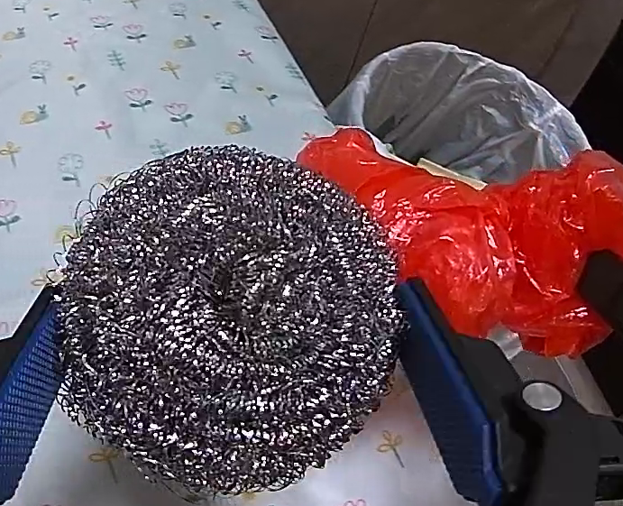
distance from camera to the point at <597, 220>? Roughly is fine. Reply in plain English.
Looks like 16 cm.
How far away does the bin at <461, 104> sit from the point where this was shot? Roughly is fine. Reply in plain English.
It's roughly 53 cm from the lens.
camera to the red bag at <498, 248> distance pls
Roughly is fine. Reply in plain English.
Depth: 16 cm.
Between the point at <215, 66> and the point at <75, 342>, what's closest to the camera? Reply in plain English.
The point at <75, 342>.
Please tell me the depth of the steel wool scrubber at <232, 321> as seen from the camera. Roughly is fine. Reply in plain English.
The camera is 10 cm from the steel wool scrubber at <232, 321>.
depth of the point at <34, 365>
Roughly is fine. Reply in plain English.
It's about 9 cm away.
